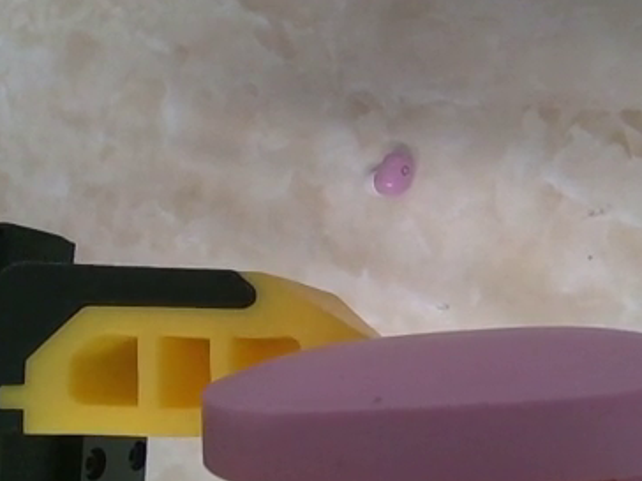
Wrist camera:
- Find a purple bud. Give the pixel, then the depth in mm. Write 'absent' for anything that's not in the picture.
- (394,171), 335 mm
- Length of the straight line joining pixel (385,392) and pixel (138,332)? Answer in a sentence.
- Measured point to point, pixel (385,392) and pixel (138,332) are 50 mm apart.
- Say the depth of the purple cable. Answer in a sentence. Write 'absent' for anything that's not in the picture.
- absent
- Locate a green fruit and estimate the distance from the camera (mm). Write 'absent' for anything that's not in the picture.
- absent
